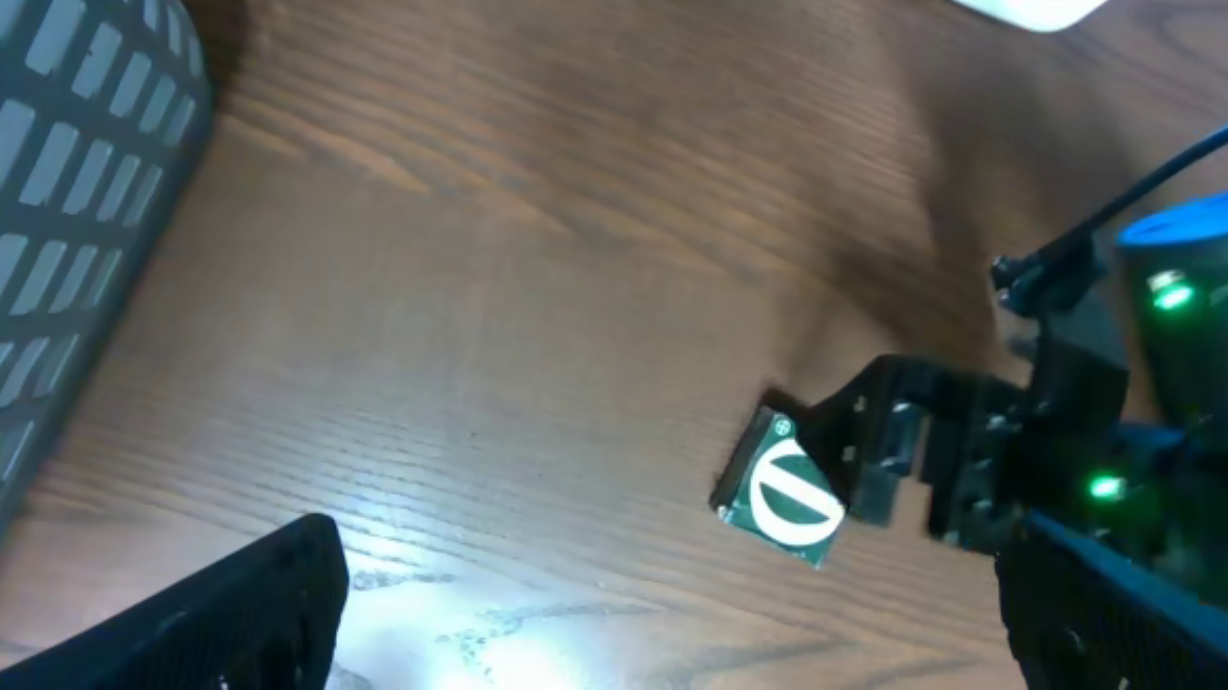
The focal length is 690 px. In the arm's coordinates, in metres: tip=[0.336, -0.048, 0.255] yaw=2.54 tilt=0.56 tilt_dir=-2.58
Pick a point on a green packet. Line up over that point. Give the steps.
Green packet: pixel (774, 499)
Where the gripper would land: (537, 405)
Gap right in the picture ~ 0.120 m
Gap up in the picture ~ -0.047 m
Picture right, in the arm's axes = (cos(yaw), sin(yaw)) = (cos(2.54), sin(2.54)) = (-0.824, 0.566)
Picture up, in the arm's axes = (-sin(yaw), cos(yaw)) = (-0.566, -0.824)
Move = gap right * picture right + gap up * picture up = 0.120 * (-0.824, 0.566) + (-0.047) * (-0.566, -0.824) = (-0.072, 0.107) m
Target = tip + move = (0.336, -0.048) + (-0.072, 0.107) = (0.264, 0.059) m
Distance to move = sqrt((-0.072)**2 + 0.107**2) = 0.129 m
Lined up before moving (within 0.02 m)? 0.129 >= 0.02, so no
